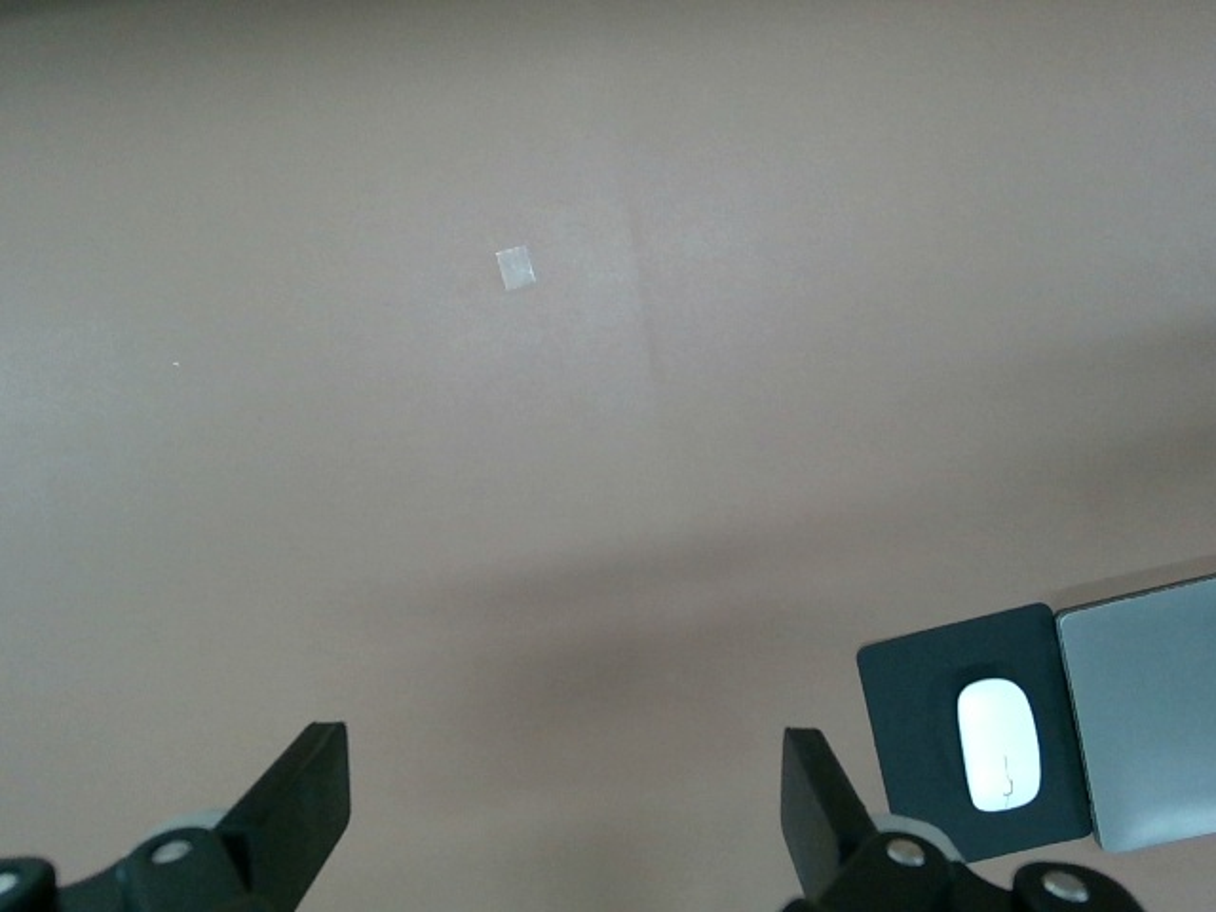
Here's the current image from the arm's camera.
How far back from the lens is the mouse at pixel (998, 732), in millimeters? 597 mm
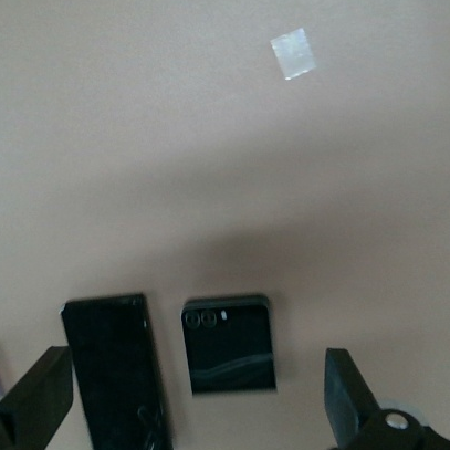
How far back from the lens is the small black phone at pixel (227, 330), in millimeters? 344 mm
